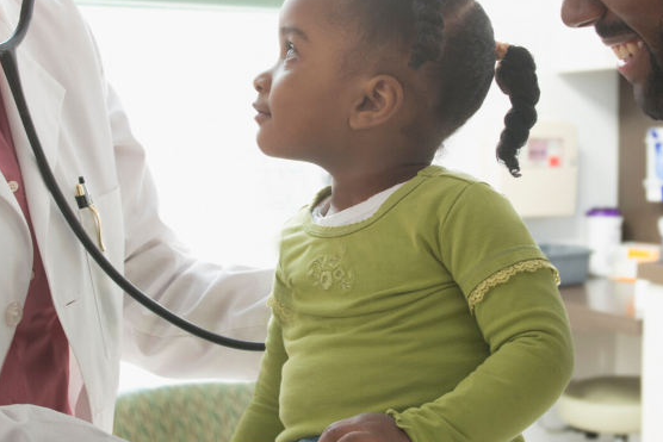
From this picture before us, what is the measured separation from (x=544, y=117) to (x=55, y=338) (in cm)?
268

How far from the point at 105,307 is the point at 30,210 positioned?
0.19 m

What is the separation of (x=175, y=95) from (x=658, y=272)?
150cm

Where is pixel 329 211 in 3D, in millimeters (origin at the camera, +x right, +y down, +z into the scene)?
(-3, -12, 1154)

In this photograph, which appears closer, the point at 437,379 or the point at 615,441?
the point at 437,379

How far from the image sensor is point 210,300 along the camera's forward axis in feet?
4.60

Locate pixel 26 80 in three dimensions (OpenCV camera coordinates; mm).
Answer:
(-431, -199, 1274)

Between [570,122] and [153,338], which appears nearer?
[153,338]

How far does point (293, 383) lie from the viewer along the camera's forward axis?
1056 mm

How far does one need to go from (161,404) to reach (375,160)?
0.81m

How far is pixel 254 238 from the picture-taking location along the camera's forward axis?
277cm

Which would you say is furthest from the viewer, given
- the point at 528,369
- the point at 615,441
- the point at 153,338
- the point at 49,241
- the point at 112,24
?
the point at 615,441

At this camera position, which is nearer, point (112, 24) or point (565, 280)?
point (112, 24)

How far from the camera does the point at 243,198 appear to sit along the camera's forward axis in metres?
2.74

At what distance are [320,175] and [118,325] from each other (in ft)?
5.05

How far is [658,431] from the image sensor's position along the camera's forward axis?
2.82m

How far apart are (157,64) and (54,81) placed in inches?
50.6

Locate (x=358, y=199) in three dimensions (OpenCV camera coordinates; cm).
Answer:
(3, -3, 112)

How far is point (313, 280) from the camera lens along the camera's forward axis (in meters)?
1.07

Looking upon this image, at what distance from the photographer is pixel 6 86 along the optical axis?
1266mm

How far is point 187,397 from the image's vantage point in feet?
5.68

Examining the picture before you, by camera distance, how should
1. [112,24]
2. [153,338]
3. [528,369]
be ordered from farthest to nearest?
[112,24], [153,338], [528,369]

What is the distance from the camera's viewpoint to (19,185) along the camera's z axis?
1.22m
